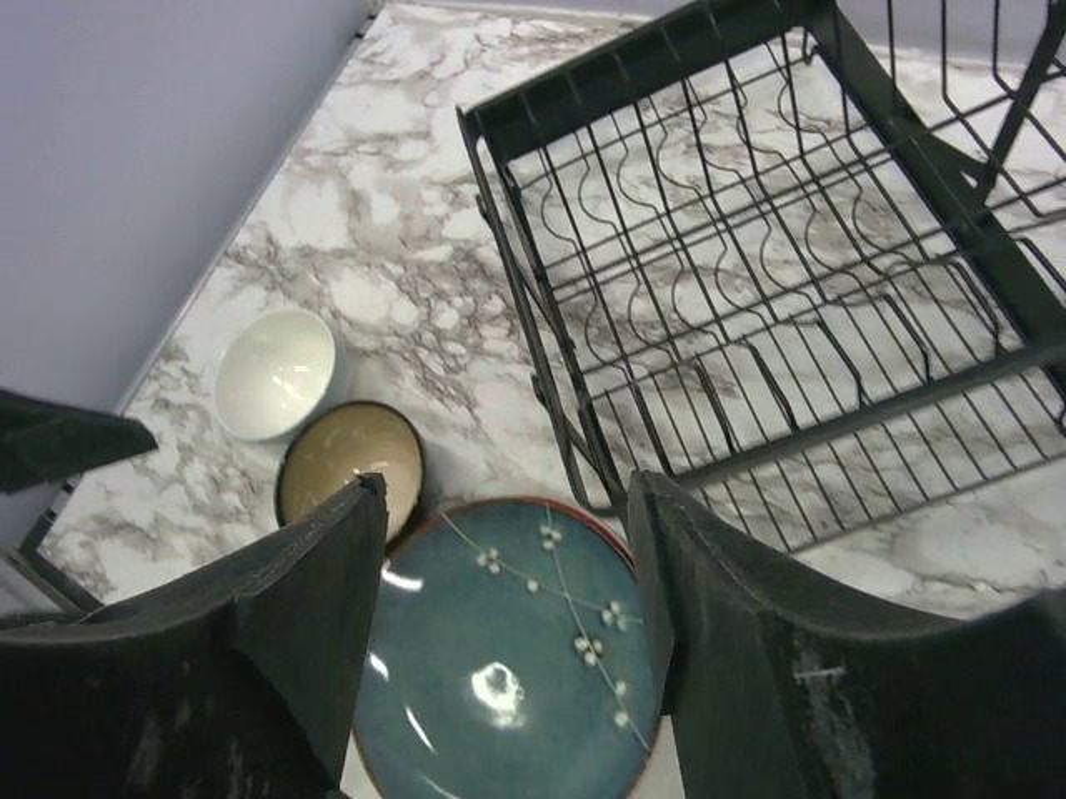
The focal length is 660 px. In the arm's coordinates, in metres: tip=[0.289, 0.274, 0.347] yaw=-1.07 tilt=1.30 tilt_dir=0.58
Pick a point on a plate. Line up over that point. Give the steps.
Plate: at (505, 686)
Spot straight below the gripper: (674, 624)
Error right in the image ≈ -0.107 m
Error up in the image ≈ -0.037 m
Image right, in the arm's axes = (cos(yaw), sin(yaw)) = (cos(-1.07), sin(-1.07)) = (0.480, -0.877)
Image up, in the arm's axes = (-sin(yaw), cos(yaw)) = (0.877, 0.480)
Move = error right × image right + error up × image up = -0.107 × (0.480, -0.877) + (-0.037) × (0.877, 0.480) = (-0.084, 0.076) m
New position = tip + move = (0.289, 0.274) + (-0.084, 0.076) = (0.205, 0.350) m
Length of the move = √((-0.084)² + 0.076²) = 0.113 m
Lined up before the move (within 0.02 m)? 0.113 ≥ 0.02, so no
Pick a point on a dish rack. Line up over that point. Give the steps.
Dish rack: at (775, 228)
Spot straight below the gripper: (674, 624)
Error right in the image ≈ 0.108 m
Error up in the image ≈ 0.293 m
Image right, in the arm's axes = (cos(yaw), sin(yaw)) = (cos(-1.07), sin(-1.07)) = (0.480, -0.877)
Image up, in the arm's axes = (-sin(yaw), cos(yaw)) = (0.877, 0.480)
Move = error right × image right + error up × image up = 0.108 × (0.480, -0.877) + 0.293 × (0.877, 0.480) = (0.309, 0.046) m
New position = tip + move = (0.289, 0.274) + (0.309, 0.046) = (0.598, 0.320) m
Length of the move = √(0.309² + 0.046²) = 0.312 m
Lined up before the move (within 0.02 m)? 0.312 ≥ 0.02, so no
